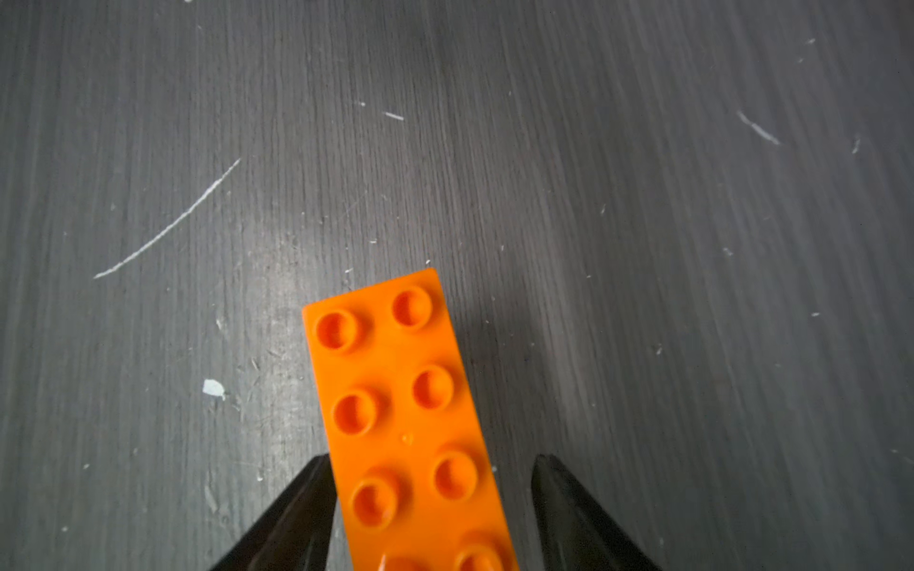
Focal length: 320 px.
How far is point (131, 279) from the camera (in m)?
0.142
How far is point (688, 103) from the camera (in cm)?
15.5
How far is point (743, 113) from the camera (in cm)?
15.4
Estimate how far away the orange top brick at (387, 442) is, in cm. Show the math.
Actual size ≈ 3.3 cm
Edge pixels: (330, 458), (477, 418)
Size in the image = √((477 − 330)² + (458 − 418)²) = 152 px
Depth = focal length × actual size ÷ size in the image = 320 × 3.3 ÷ 152 = 6.9 cm
